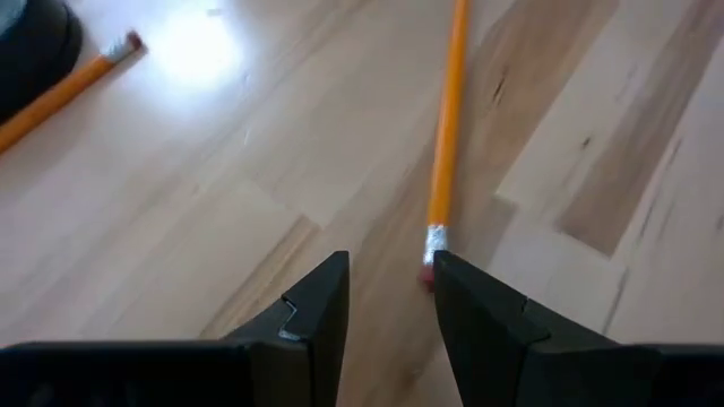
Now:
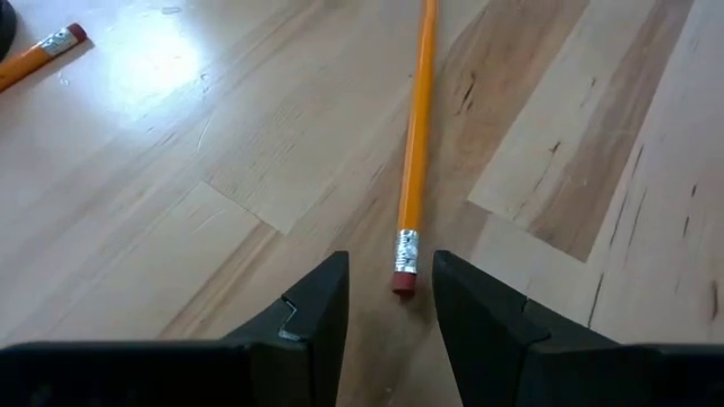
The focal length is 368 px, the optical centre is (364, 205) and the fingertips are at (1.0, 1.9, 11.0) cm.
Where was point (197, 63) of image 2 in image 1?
[240, 64]
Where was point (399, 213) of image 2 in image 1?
[428, 208]
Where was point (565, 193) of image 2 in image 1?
[594, 189]
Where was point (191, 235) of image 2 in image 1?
[241, 227]
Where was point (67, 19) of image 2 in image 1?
[125, 25]
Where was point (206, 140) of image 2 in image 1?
[251, 138]
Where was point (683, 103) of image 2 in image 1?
out of view
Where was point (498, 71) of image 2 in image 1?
[530, 64]
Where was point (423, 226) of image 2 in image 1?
[452, 220]
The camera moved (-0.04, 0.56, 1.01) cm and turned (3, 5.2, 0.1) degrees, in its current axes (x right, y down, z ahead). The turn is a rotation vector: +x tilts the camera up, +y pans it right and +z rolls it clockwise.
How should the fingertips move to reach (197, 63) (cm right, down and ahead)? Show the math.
In image 1: (240, 64)
Lens distortion: small
Corrected for the turn = (240, 64) rotated by (-3, -5.2, -0.1) degrees = (204, 81)
Parallax in y = 81 − 63 = 18 px
Pixels from centre = 81 − 205 = -124 px
Depth = (focal length × move down − pixels from centre × move ahead) ÷ parallax = (368 × 0.56 − (-124) × 1.01) ÷ 18 = (206.08 − (-125.24)) ÷ 18 = 331.32 ÷ 18 = 18.4 cm
Right of the camera = (x − centre x) × depth ÷ focal length = (197 − 364) × 18.4 ÷ 368 = -8.3 cm
Down from the camera = (y − centre y) × depth ÷ focal length = (63 − 205) × 18.4 ÷ 368 = -7.1 cm
From the fingertips = (right, down, depth) − fingertips = (-8.3, -7.1, 18.4) − (1.0, 1.9, 11.0) = (-9.3, -9.0, 7.4) cm
Is that point where the fingertips would close? no
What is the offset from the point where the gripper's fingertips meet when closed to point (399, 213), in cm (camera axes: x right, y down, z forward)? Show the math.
In image 1: (428, 208)
Lens distortion: small
Corrected for the turn = (428, 208) rotated by (-3, -5.2, -0.1) degrees = (394, 227)
Parallax in y = 227 − 213 = 14 px
Pixels from centre = 227 − 205 = 22 px
Depth = (focal length × move down − pixels from centre × move ahead) ÷ parallax = (368 × 0.56 − 22 × 1.01) ÷ 14 = (206.08 − 22.22) ÷ 14 = 183.86 ÷ 14 = 13.1 cm
Right of the camera = (x − centre x) × depth ÷ focal length = (399 − 364) × 13.1 ÷ 368 = 1.2 cm
Down from the camera = (y − centre y) × depth ÷ focal length = (213 − 205) × 13.1 ÷ 368 = 0.3 cm
From the fingertips = (right, down, depth) − fingertips = (1.2, 0.3, 13.1) − (1.0, 1.9, 11.0) = (0.2, -1.6, 2.1) cm
Is that point where the fingertips would close? no
